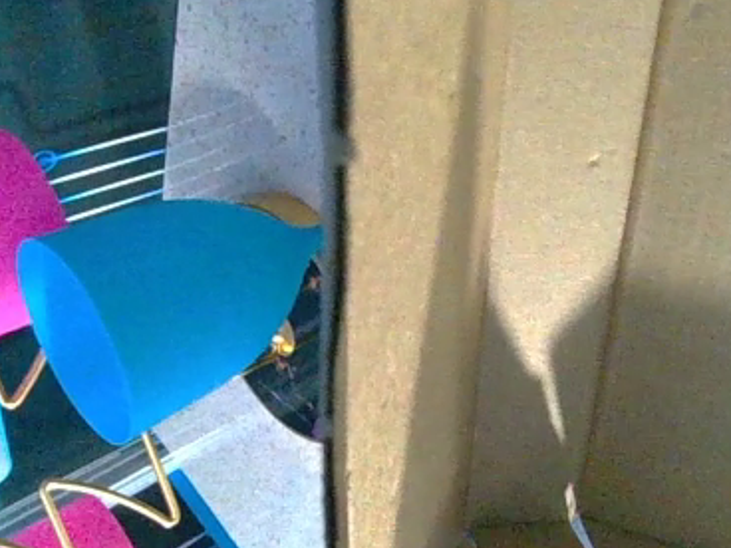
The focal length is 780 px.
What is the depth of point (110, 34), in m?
0.428
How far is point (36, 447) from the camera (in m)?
0.707
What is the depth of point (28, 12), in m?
0.388
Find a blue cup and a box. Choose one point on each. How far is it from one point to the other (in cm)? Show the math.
Blue cup: at (153, 298), depth: about 26.5 cm
Box: at (656, 197), depth: about 21.4 cm
Gap across the image: about 15.2 cm
Depth gap = 26.5 - 21.4 = 5.1 cm
Total distance = sqrt(gap across the image^2 + depth gap^2) = sqrt(15.2^2 + 5.1^2) = 16.0 cm
